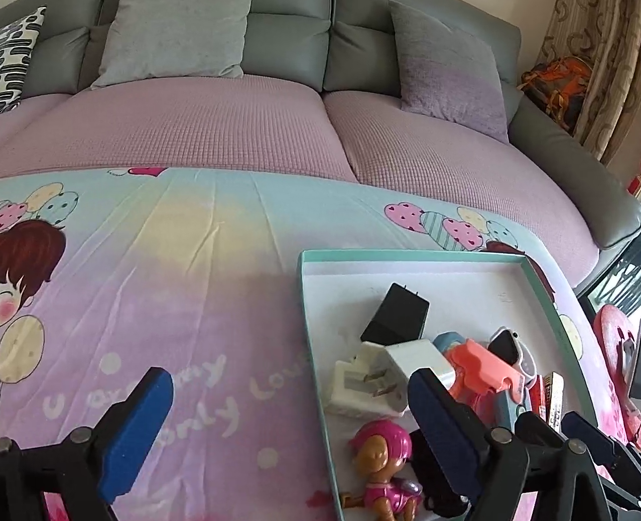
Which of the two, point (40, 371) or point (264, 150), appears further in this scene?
point (264, 150)

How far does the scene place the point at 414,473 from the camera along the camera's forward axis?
0.155 metres

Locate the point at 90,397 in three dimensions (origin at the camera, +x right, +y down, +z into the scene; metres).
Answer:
(-0.161, 0.095, 0.157)

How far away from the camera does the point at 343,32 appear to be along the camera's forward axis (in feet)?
2.486

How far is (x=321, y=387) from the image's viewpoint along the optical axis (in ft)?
0.668

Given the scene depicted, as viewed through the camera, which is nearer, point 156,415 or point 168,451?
point 156,415

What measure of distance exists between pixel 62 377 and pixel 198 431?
0.116 m

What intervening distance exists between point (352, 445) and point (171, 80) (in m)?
0.779

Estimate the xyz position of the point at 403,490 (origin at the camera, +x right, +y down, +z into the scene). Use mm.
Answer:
(55, 137, 145)

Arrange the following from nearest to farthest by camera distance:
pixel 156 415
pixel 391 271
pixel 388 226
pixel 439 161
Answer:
pixel 156 415, pixel 391 271, pixel 388 226, pixel 439 161

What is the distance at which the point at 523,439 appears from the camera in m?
0.128

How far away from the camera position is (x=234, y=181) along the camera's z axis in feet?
1.136

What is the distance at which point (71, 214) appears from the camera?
10.12 inches

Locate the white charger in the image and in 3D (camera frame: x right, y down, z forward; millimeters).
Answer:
(395,376), at (48, 71, 179)

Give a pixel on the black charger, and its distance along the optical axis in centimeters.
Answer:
(395, 315), 22.8 centimeters

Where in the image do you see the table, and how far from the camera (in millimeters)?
(189, 293), 235 millimeters

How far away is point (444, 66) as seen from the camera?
691 mm

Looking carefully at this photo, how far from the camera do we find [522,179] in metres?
0.631

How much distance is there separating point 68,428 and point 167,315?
0.399ft

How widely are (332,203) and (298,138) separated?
0.188 m
